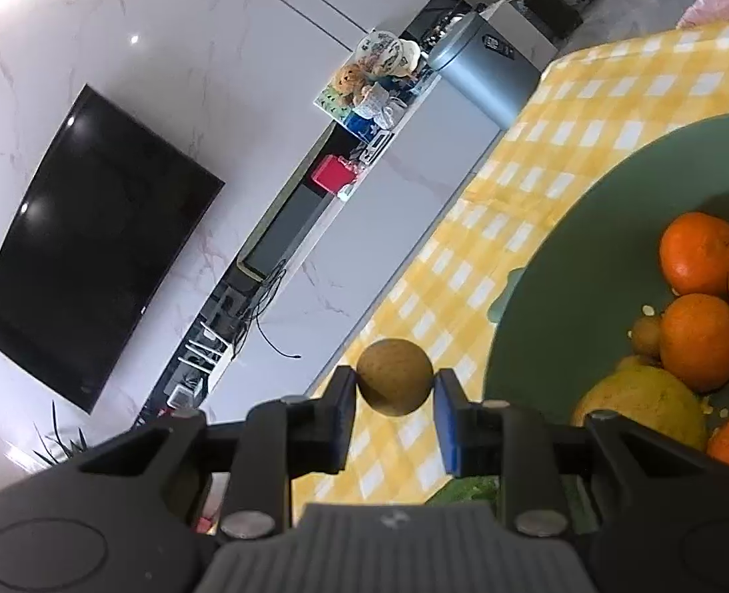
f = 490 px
> How far is the spot at <3, 465> from me, looking through this camera?
I'd say 203 cm.
> Estimate the distance from the camera to the spot at <15, 338>.
Close to 179 cm.
> How far does the spot at <628, 25> sit from the bowl at <537, 320>?
It's about 157 cm.
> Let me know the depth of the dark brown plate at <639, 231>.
There isn't a dark brown plate in this view.
